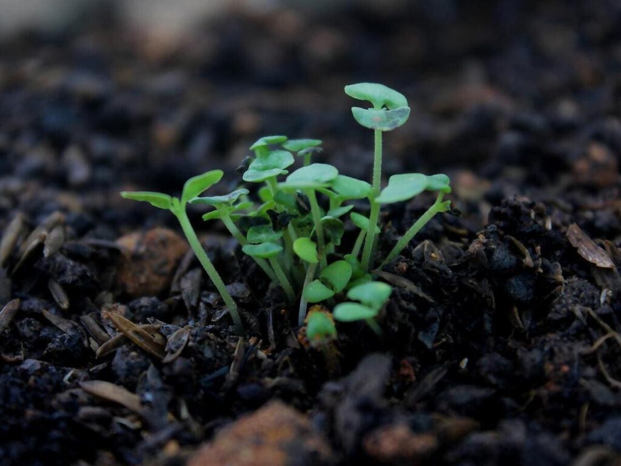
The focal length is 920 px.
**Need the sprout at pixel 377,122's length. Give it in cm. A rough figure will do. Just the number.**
2

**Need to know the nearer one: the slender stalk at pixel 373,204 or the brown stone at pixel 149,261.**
slender stalk

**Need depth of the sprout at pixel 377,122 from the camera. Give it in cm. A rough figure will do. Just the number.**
11

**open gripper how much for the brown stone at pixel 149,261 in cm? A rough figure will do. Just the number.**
1

